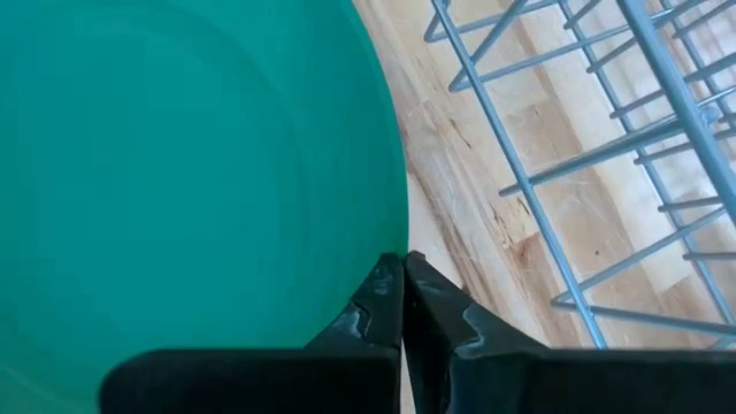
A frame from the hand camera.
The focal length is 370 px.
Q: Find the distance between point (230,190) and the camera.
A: 0.148 m
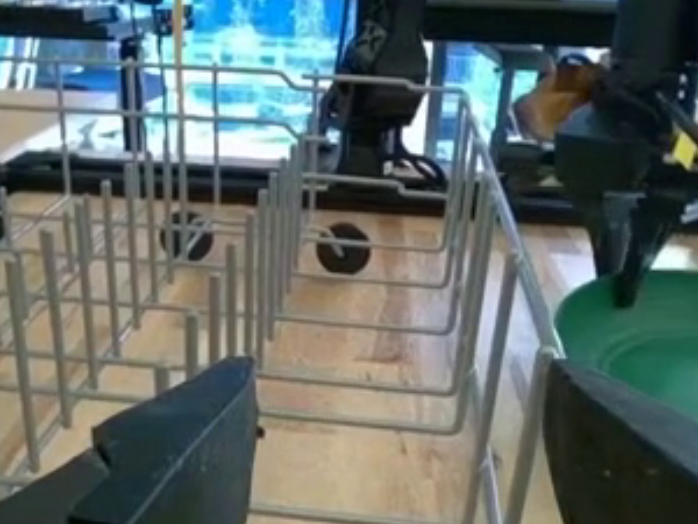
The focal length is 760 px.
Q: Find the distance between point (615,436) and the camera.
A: 0.082 m
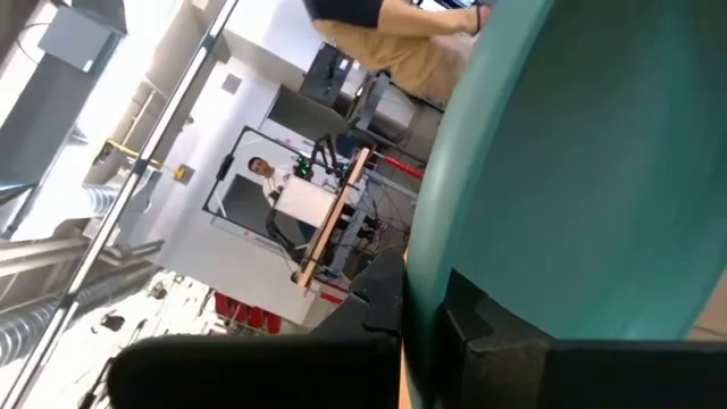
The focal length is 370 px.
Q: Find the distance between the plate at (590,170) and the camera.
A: 0.140 m
